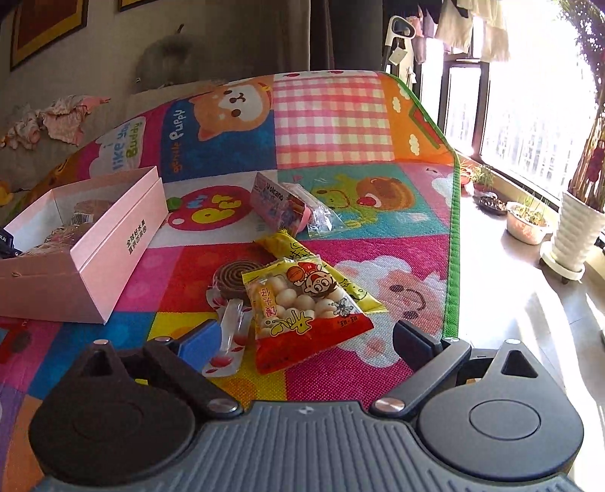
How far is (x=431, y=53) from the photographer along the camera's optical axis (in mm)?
2339

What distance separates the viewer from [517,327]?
32.15 inches

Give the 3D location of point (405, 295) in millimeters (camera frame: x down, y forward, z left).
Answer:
(39, 215, -83)

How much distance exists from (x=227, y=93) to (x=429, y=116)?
37.7 centimetres

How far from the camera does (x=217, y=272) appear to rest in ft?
0.730

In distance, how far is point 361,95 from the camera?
17.58 inches

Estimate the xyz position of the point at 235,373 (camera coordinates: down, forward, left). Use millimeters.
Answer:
(76, 155, 40)

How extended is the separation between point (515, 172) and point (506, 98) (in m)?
0.671

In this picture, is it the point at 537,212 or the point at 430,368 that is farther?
the point at 537,212

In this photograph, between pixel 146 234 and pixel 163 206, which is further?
pixel 163 206

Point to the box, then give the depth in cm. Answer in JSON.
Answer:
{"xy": [113, 246], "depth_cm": 20.4}

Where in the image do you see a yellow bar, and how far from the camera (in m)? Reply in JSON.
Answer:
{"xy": [286, 245], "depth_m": 0.241}

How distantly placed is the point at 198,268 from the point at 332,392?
16.4 centimetres

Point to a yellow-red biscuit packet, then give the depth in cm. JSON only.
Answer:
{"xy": [302, 306], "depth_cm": 17.5}

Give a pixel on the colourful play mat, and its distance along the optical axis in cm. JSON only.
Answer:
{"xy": [333, 124], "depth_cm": 44.4}

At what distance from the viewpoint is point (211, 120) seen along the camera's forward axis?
16.96 inches

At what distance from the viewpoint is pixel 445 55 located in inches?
85.23

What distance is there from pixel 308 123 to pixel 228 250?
279mm

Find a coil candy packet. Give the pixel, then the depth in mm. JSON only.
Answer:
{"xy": [234, 284], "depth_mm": 210}

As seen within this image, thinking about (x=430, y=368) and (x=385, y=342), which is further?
(x=385, y=342)

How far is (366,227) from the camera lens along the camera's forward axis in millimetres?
312

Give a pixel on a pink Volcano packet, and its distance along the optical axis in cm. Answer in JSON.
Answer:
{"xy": [280, 206], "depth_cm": 30.1}

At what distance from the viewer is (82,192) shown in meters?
0.302
